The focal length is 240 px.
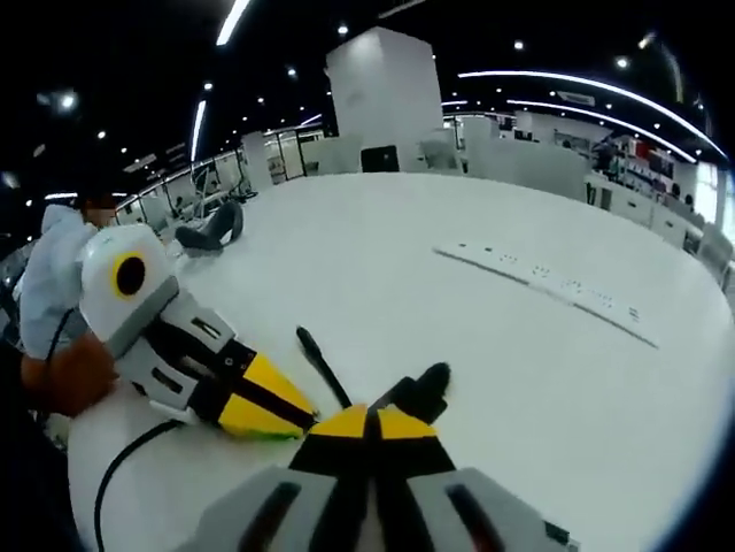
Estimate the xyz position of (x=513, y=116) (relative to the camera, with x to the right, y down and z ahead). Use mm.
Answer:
(3502, -4266, 3919)

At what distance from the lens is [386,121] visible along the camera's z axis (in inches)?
85.55

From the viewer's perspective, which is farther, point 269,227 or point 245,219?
point 245,219

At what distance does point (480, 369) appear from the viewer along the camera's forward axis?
5.66 inches

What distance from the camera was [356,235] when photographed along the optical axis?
37.1cm

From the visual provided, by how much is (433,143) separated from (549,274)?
237.2 centimetres

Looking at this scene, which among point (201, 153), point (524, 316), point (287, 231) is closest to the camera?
point (524, 316)

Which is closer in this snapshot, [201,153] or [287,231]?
[287,231]

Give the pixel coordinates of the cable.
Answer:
[317,363]

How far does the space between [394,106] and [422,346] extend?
2798 mm

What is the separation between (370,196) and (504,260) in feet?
1.48

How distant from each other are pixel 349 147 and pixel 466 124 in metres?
1.35

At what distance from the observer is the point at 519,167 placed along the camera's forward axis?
67.7 cm

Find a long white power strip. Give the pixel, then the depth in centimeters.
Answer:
(551, 288), 19.8 centimeters

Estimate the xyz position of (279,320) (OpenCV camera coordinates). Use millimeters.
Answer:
(-87, 28, 219)

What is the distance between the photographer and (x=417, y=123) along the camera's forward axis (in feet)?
7.62

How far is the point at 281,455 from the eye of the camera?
110mm

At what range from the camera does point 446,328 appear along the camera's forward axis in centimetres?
18.2

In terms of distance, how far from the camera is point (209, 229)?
447 mm

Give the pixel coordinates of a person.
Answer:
(51,259)
